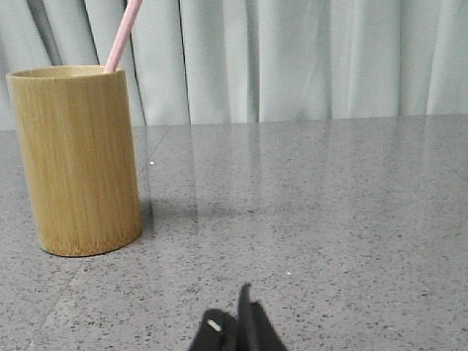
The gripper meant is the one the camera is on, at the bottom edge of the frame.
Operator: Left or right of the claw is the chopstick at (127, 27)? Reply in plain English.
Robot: For alignment with the chopstick at (127, 27), the direction of travel is left.
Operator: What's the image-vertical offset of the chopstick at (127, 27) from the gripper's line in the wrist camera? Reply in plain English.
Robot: Seen from the wrist camera, the chopstick at (127, 27) sits off the gripper axis vertically, at 7.1 cm up.
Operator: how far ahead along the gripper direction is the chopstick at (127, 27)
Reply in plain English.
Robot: Looking down the gripper's axis, the fingertips are behind the chopstick at (127, 27) by 24.8 cm.
